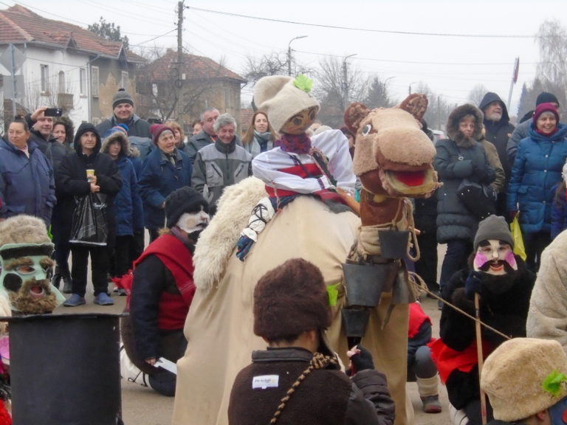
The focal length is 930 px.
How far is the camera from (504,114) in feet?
32.4

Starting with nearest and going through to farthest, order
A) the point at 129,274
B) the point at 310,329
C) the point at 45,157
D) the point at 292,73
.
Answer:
the point at 310,329
the point at 129,274
the point at 45,157
the point at 292,73

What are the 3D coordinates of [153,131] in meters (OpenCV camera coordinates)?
(-1.39, -0.87, 9.98)

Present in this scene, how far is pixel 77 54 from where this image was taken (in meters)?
47.5

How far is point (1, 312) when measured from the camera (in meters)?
4.66

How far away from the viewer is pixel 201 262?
447cm

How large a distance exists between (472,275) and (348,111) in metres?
1.27

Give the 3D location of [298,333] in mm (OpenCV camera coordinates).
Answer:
(52, 416, 3199)

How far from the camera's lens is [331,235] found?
13.6 ft

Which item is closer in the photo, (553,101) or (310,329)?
(310,329)

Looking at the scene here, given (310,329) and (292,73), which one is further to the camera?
(292,73)

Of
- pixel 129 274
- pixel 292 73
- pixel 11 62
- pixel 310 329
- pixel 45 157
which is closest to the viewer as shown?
pixel 310 329

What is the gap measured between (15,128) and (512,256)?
531 cm

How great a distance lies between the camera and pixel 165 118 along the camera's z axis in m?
42.1

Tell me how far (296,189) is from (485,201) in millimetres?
4668

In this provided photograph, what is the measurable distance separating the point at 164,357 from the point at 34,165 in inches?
124

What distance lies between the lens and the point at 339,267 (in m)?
4.01

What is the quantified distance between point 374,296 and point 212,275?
36.9 inches

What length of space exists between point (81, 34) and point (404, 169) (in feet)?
163

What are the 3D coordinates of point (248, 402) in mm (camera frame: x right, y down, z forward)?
(-119, 647, 3162)

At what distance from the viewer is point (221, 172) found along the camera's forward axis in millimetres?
9102

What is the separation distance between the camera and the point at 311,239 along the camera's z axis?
13.5 ft

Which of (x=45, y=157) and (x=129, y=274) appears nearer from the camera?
(x=129, y=274)
